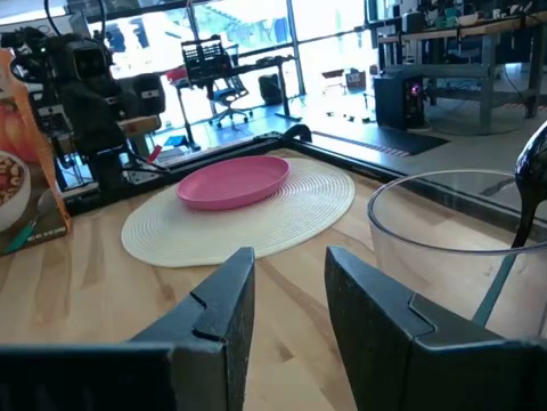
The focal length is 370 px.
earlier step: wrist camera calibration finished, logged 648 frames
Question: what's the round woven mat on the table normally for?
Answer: protecting the table under dishes

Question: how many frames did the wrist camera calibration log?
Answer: It logged 648 frames.

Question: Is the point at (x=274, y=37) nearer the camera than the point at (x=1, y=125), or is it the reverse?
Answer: point at (x=1, y=125)

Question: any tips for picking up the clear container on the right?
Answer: Grip it gently by the wall and keep it upright so the utensil inside doesn't tip it over.

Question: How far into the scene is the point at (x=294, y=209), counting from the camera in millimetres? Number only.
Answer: 506

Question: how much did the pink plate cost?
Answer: Can't tell the price of the plate from a photo.

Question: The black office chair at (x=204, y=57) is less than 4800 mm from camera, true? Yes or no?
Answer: Yes.

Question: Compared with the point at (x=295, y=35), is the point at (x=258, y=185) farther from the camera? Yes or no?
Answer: No.

